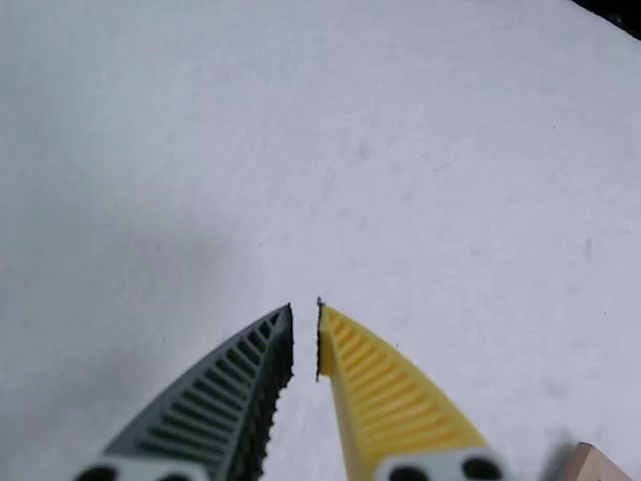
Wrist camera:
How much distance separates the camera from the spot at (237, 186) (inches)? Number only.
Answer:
7
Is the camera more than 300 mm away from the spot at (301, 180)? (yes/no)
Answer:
No
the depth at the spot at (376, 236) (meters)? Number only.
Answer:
0.20
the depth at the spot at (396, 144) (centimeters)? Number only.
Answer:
21
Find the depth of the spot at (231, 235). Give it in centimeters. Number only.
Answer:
18
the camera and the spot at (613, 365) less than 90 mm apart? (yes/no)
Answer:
No
